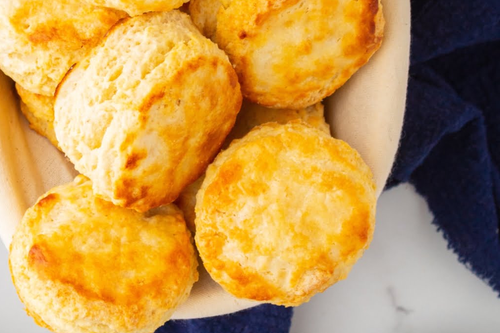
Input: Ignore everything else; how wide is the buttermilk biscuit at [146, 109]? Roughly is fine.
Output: Around 6 centimetres across.
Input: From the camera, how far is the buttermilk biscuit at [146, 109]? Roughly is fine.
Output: Around 37 centimetres.
